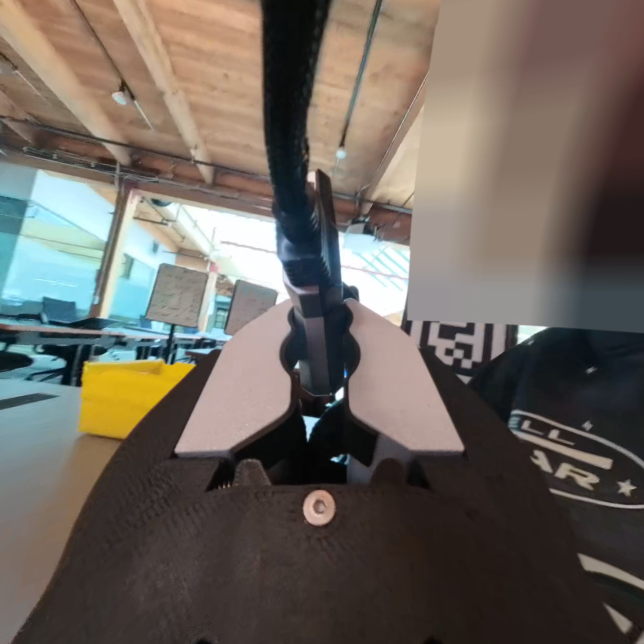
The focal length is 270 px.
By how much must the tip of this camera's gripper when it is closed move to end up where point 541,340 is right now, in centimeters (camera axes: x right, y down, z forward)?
(25.1, 3.1, 16.5)

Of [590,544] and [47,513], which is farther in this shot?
[47,513]

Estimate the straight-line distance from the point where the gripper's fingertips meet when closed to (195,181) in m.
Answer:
5.170

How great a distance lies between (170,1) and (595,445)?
3621 millimetres

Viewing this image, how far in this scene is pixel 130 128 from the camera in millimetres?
3694

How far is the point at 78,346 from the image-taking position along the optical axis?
269.7 cm

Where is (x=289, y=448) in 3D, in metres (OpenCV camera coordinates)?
(-0.009, 0.036, 0.076)

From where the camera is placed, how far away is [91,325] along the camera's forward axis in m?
2.376

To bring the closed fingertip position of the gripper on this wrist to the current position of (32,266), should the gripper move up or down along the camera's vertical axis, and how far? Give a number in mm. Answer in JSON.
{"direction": "up", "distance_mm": 859}

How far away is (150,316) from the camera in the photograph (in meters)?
1.416

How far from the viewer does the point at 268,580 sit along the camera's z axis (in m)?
0.041

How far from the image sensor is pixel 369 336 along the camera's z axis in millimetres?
99

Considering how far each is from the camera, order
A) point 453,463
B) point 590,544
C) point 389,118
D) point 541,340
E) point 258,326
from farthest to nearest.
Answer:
point 389,118 → point 541,340 → point 590,544 → point 258,326 → point 453,463

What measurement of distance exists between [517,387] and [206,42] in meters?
3.587

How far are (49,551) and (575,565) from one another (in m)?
0.321

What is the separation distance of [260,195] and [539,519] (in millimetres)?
4982

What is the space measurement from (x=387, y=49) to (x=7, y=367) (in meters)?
3.986

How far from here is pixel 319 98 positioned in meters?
2.789

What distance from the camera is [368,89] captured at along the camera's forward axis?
261.0 cm

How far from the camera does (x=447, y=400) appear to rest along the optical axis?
0.075 metres

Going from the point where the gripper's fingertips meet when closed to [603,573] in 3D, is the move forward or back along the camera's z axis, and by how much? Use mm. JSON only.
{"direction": "forward", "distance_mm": 21}

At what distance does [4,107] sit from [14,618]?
5.968 metres

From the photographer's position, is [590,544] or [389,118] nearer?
[590,544]

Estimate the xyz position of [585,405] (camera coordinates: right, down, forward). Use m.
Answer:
(0.226, 0.072, 0.232)

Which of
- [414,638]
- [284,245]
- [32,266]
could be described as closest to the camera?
[414,638]

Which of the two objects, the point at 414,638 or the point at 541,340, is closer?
the point at 414,638

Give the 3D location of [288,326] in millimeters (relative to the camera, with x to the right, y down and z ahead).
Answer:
(-13, 2, 105)
